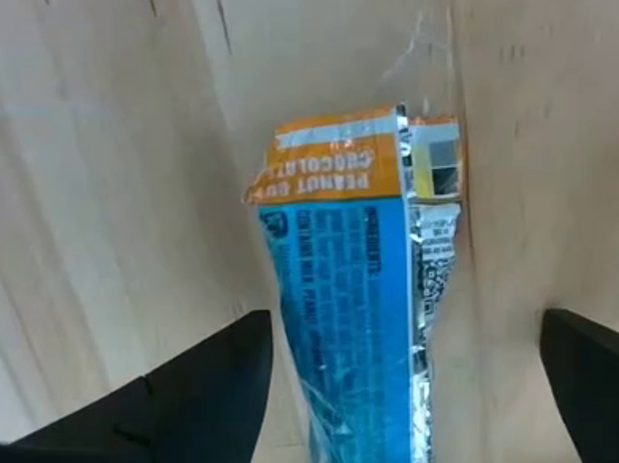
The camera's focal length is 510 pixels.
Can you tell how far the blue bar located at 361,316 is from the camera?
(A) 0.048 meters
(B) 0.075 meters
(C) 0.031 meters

(B)

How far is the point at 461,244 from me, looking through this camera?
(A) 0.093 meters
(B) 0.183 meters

(A)

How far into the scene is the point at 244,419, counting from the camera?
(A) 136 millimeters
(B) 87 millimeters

(B)

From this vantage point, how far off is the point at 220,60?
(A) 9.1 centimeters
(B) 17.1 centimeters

(A)

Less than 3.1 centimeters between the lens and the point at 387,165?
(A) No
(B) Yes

(A)

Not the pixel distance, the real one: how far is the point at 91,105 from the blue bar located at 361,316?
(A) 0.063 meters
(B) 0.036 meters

(A)

